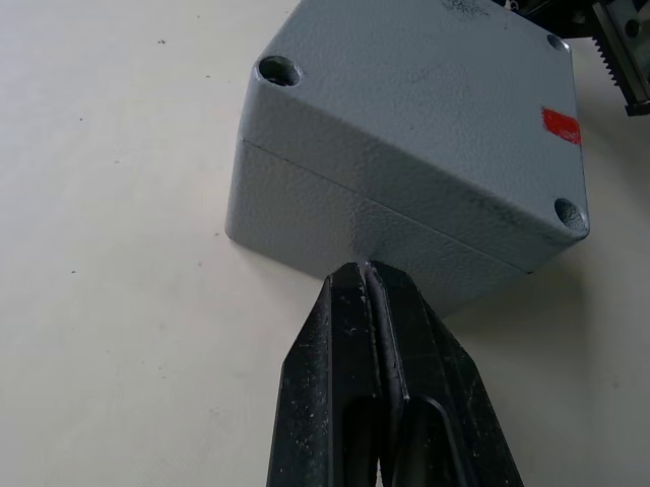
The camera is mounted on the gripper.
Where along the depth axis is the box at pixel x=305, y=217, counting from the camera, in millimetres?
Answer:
roughly 95 millimetres
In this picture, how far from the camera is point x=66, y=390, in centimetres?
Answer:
roughly 8.8 centimetres
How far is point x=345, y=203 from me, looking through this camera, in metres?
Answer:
roughly 0.087 metres
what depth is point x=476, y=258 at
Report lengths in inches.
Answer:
roughly 3.5 inches
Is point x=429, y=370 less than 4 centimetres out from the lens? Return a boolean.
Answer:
false
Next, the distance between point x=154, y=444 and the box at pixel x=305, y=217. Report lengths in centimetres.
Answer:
roughly 6.1 centimetres
